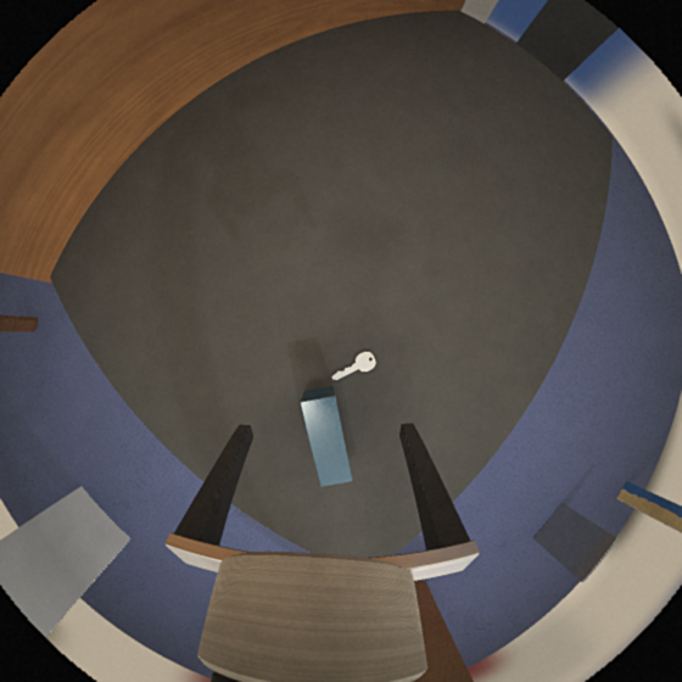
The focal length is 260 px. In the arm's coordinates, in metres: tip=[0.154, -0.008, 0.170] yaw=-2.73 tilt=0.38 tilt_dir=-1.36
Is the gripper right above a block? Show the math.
Block: at (325, 436)
Going straight down, the gripper lands at: (323, 383)
Error right in the picture ≈ 0.000 m
Error up in the picture ≈ -0.043 m
Picture right, in the arm's axes = (cos(yaw), sin(yaw)) = (cos(-2.73), sin(-2.73)) = (-0.916, -0.400)
Picture up, in the arm's axes = (-sin(yaw), cos(yaw)) = (0.400, -0.916)
Move = error right × picture right + error up × picture up = 0.000 × (-0.916, -0.400) + (-0.043) × (0.400, -0.916) = (-0.017, 0.039) m
New position = tip + move = (0.154, -0.008) + (-0.017, 0.039) = (0.137, 0.031) m
Distance to move = √((-0.017)² + 0.039²) = 0.043 m
Lined up (within 0.02 m)? 0.043 ≥ 0.02, so no
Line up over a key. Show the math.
Key: at (358, 364)
Going straight down, the gripper lands at: (323, 383)
Error right in the picture ≈ 0.038 m
Error up in the picture ≈ 0.019 m
Picture right, in the arm's axes = (cos(yaw), sin(yaw)) = (cos(-2.73), sin(-2.73)) = (-0.916, -0.400)
Picture up, in the arm's axes = (-sin(yaw), cos(yaw)) = (0.400, -0.916)
Move = error right × picture right + error up × picture up = 0.038 × (-0.916, -0.400) + 0.019 × (0.400, -0.916) = (-0.027, -0.033) m
New position = tip + move = (0.154, -0.008) + (-0.027, -0.033) = (0.127, -0.041) m
Distance to move = √((-0.027)² + (-0.033)²) = 0.043 m
Lined up before the move (within 0.02 m)? 0.043 ≥ 0.02, so no
